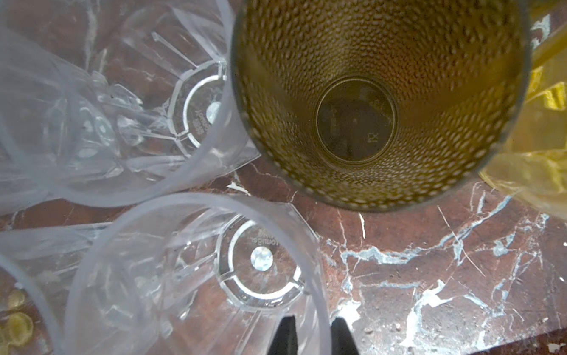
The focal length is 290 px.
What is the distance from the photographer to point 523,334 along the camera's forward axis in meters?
0.15

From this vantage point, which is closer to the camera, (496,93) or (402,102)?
(496,93)

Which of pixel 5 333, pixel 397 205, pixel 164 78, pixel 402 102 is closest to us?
pixel 397 205

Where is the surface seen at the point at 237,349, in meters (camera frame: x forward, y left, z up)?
(0.178, 0.026, -0.096)

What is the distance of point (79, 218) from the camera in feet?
0.66

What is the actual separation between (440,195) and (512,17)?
47mm

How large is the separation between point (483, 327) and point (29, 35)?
0.24 m

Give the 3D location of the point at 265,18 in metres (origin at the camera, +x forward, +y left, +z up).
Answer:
(0.086, 0.005, 0.044)

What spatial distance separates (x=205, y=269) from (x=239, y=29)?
142 millimetres

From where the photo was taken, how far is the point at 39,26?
0.11m

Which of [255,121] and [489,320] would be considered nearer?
[255,121]

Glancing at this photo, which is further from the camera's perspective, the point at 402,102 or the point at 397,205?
the point at 402,102

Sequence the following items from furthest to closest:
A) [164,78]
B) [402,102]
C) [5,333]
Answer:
[5,333], [164,78], [402,102]

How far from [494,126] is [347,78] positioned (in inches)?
3.90

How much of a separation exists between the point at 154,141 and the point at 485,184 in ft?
0.67

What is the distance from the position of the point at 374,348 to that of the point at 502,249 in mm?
92

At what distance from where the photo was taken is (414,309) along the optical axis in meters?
0.16

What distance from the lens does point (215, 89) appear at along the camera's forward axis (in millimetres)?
181

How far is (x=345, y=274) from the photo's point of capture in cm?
17.0

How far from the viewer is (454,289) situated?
15.7 cm

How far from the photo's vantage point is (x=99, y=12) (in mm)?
121

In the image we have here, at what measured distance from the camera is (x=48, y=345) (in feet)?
0.68

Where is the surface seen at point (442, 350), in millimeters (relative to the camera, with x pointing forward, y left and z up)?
(159, -93, -95)
